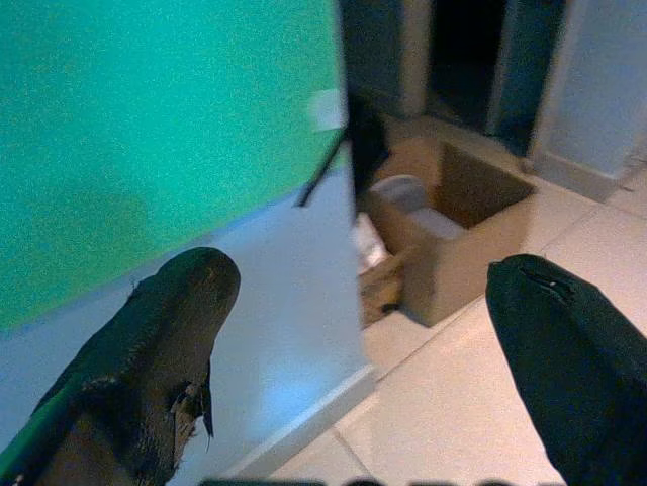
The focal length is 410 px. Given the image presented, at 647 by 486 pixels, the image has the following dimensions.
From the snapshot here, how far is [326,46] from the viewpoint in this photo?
1.348 ft

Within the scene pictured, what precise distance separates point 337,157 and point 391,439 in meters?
0.61

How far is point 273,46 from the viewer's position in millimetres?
379

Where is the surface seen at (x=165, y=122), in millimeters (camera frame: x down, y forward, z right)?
(-103, 354, -140)

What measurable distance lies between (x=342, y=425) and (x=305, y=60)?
2.357 feet

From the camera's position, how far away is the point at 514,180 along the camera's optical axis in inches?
37.39

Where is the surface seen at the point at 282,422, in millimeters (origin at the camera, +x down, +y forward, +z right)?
(337, 767, -83)

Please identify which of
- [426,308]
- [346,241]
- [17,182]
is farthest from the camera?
[426,308]

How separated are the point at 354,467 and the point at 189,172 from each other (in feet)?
2.21

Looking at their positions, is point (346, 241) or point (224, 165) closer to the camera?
point (224, 165)

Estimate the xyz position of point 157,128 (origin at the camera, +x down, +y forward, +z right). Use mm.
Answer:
(-98, 352, -146)

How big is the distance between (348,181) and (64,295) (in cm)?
33.5

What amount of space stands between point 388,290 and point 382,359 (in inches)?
6.33

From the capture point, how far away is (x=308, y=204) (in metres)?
0.51

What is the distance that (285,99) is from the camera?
1.357 feet

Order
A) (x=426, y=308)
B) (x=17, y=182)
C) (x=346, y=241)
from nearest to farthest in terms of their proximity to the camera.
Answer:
(x=17, y=182), (x=346, y=241), (x=426, y=308)

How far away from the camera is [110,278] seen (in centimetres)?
39.3

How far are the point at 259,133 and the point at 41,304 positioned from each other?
25.4 cm

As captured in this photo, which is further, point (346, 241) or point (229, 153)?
point (346, 241)

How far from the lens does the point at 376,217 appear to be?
970mm

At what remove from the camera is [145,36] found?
1.028 feet

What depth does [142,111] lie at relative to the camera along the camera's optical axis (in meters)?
0.34

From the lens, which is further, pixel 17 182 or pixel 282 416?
pixel 282 416
